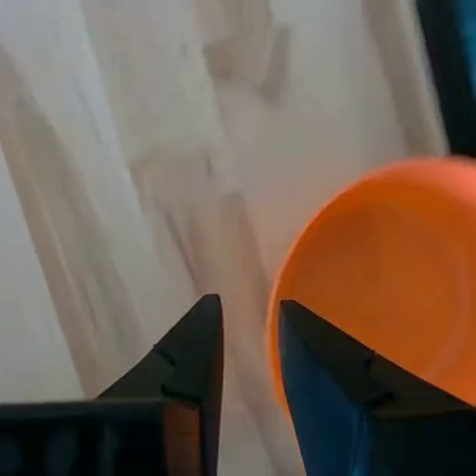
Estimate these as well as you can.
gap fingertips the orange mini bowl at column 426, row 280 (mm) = 127
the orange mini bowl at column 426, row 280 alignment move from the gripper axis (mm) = right 88, then down 30
